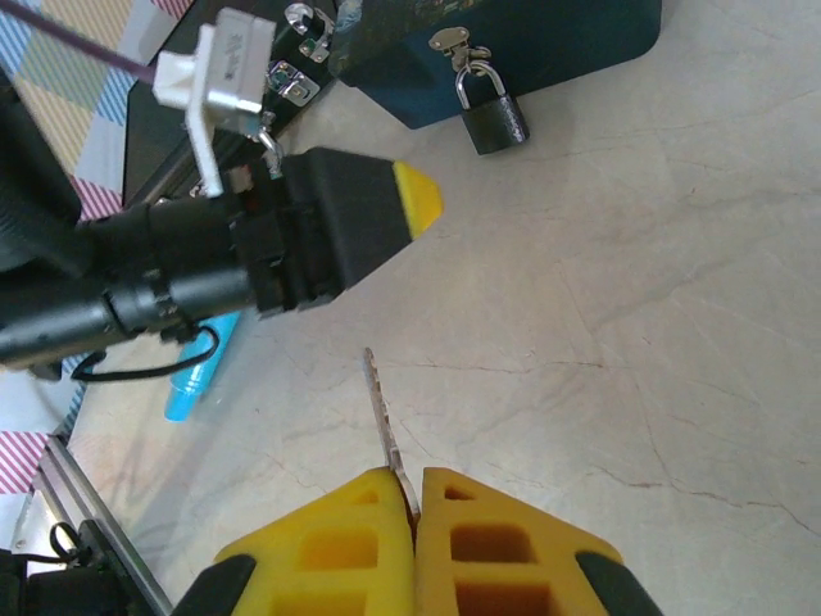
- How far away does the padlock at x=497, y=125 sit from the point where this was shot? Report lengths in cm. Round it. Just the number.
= 28
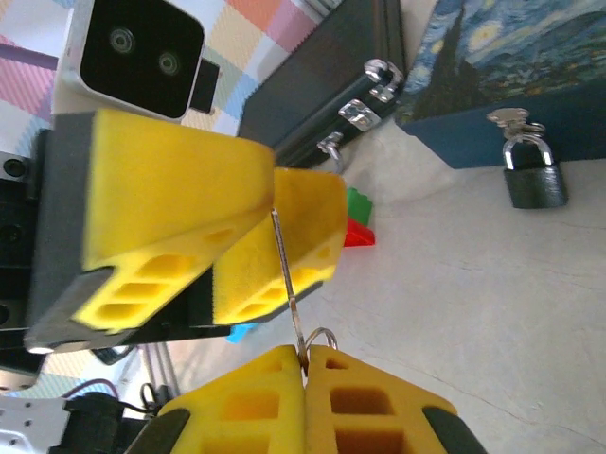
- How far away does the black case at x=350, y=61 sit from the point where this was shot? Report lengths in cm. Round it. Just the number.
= 40
